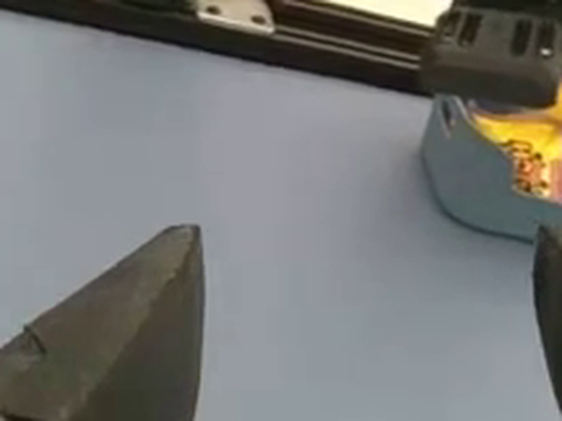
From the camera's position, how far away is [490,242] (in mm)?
459

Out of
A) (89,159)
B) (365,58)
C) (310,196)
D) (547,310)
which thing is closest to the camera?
(547,310)

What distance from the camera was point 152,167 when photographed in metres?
0.412

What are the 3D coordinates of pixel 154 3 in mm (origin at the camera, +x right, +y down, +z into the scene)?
(-76, -124, 497)

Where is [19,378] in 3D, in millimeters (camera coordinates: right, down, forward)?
(-20, 13, 67)

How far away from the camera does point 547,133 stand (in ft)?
1.498

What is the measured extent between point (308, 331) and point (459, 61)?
0.129 m

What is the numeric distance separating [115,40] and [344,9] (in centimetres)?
18.0

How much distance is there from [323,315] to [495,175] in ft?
0.419

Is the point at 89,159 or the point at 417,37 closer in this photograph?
the point at 89,159

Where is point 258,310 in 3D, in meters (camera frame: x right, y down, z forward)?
(-0.009, 0.041, 0.365)

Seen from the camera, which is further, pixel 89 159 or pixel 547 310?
pixel 89 159

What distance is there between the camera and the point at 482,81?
0.332m

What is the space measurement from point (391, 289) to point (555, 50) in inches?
5.37

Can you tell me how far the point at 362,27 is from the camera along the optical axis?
1.900ft

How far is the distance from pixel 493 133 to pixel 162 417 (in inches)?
15.04

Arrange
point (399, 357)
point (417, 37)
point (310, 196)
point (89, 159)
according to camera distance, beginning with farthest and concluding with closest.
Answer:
point (417, 37)
point (310, 196)
point (89, 159)
point (399, 357)

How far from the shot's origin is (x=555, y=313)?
3.75 inches

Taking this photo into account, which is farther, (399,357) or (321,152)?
(321,152)

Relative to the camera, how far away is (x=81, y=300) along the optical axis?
8.3 cm

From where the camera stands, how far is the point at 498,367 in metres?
0.387

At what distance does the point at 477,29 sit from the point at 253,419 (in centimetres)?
17.7

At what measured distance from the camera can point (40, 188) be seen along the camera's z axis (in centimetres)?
37.6
